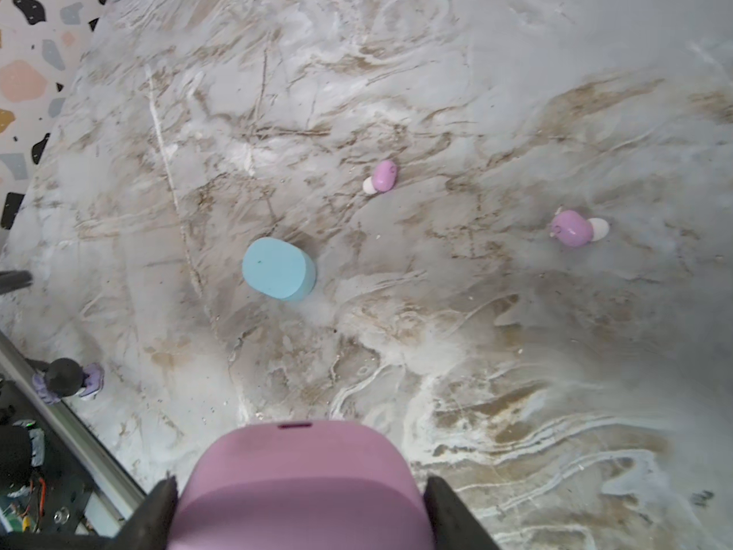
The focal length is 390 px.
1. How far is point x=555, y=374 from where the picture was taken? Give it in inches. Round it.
10 in
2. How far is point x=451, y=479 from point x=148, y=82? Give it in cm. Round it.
49 cm
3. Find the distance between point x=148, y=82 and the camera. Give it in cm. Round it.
42 cm
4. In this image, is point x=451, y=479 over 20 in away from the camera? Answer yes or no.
no
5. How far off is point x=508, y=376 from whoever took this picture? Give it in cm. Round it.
25 cm
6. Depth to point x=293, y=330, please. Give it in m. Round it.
0.30 m
